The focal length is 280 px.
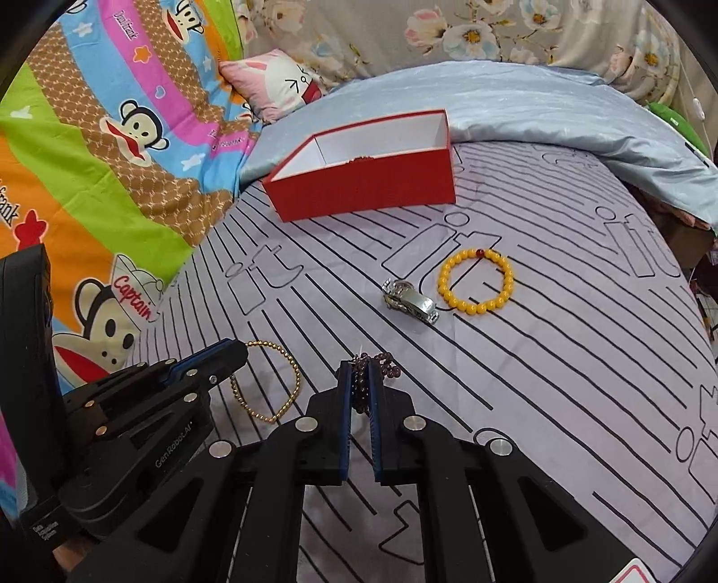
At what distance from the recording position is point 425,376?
17.4 centimetres

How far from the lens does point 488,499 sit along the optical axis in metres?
0.055

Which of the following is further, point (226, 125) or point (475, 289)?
point (226, 125)

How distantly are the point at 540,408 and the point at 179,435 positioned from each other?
18.5 cm

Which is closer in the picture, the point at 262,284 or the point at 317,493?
the point at 317,493

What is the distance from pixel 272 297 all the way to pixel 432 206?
0.640ft

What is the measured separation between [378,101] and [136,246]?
648mm

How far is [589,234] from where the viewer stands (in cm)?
19.2

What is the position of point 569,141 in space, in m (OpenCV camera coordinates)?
(0.331, -0.256, 0.291)

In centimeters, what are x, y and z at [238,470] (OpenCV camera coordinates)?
(-3.4, 4.7, 6.1)

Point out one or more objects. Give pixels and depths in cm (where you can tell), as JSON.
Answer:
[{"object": "silver watch", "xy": [410, 303], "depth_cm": 19.6}, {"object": "dark purple bead bracelet", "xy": [361, 385]}, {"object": "yellow bead bracelet", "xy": [475, 279]}]

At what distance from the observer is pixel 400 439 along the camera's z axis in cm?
7.4

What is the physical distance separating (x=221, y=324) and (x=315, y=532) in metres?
0.221

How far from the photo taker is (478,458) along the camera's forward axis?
0.218 ft

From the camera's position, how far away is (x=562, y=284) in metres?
0.177

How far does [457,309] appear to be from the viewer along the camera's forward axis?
198 mm

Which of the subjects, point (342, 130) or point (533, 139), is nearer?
point (533, 139)

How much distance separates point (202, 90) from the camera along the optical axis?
56.3 cm
